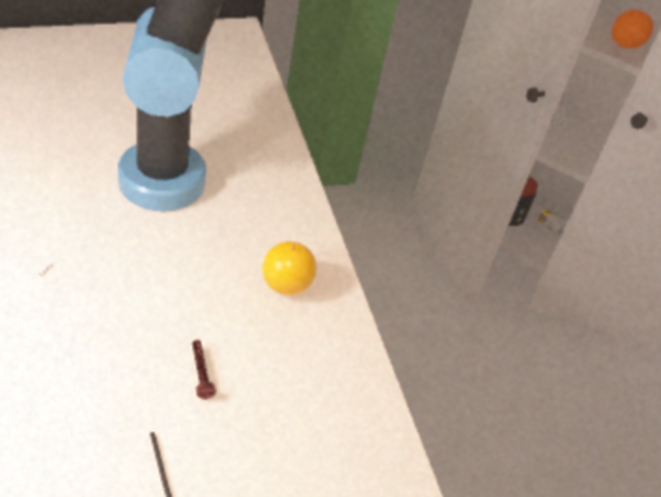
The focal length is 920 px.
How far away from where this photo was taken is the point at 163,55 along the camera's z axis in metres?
1.072

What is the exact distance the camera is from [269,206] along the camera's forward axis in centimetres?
125.9

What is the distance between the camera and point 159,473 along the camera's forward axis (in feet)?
3.002

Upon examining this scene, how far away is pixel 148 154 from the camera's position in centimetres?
118.7

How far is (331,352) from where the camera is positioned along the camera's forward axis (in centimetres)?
108.3

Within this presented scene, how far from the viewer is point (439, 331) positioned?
2.004 m

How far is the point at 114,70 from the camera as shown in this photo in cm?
144.3

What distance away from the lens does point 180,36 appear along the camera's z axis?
3.522ft

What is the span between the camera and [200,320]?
108.7 centimetres
